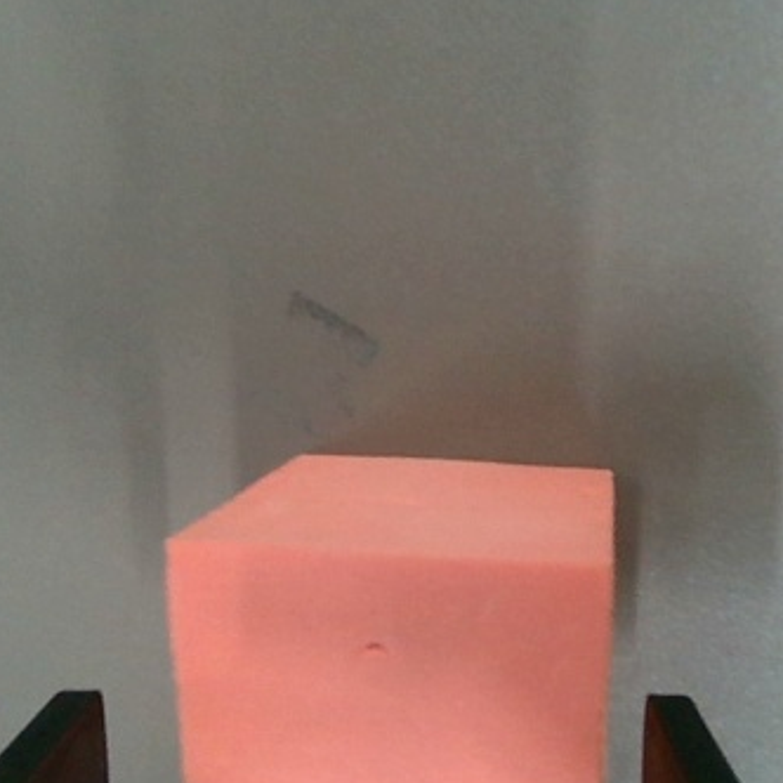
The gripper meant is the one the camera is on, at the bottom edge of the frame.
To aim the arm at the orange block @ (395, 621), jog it 0.5cm right and 3.6cm up.
